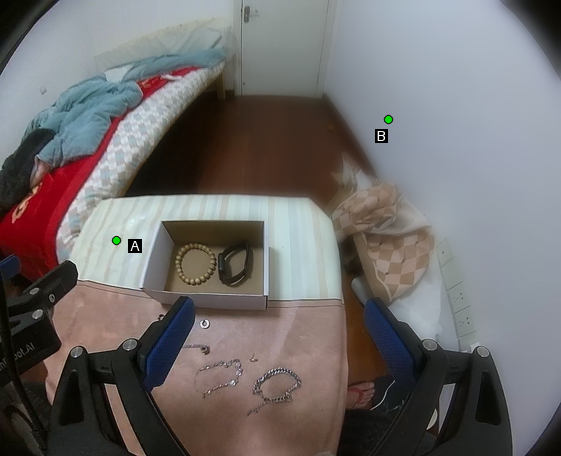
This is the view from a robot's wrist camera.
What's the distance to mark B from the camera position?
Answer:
90.5 cm
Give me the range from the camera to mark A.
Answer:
36.3 cm
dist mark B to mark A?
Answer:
123.4 cm
